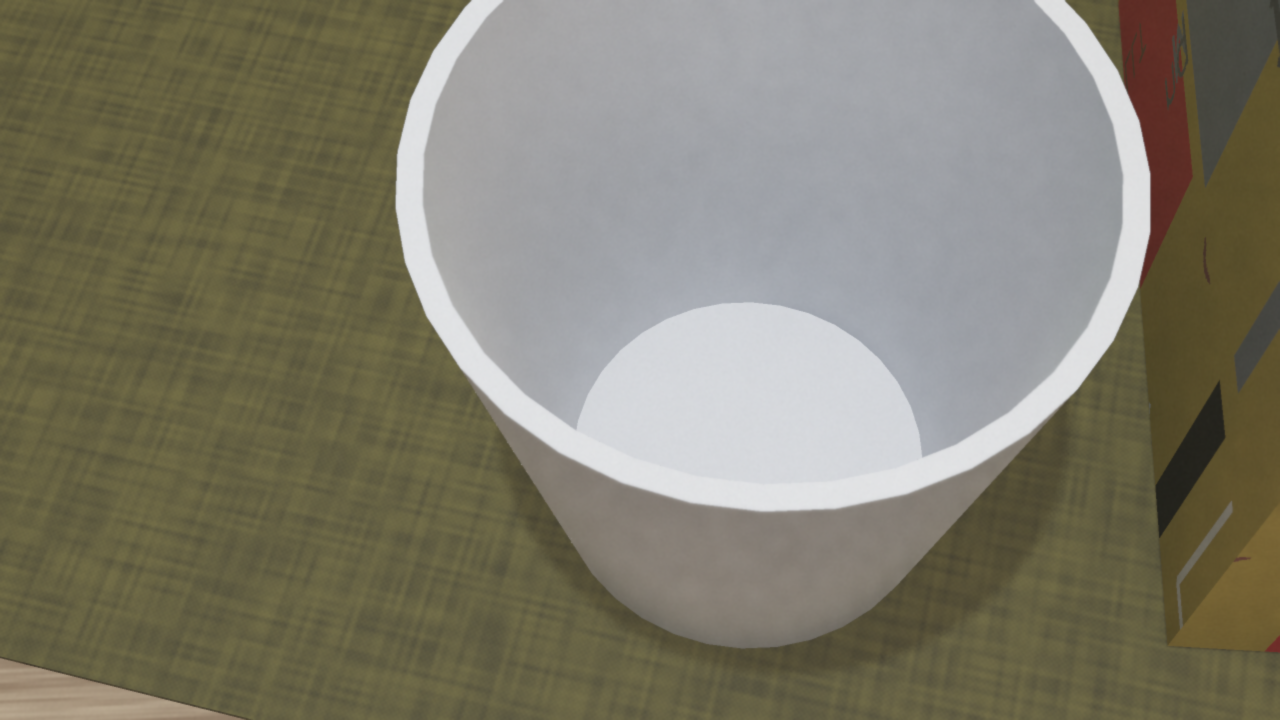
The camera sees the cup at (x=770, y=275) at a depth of 273mm.
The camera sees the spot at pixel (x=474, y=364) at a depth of 185mm.
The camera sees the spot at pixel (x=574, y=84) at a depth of 228mm.
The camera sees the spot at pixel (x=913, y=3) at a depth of 221mm.
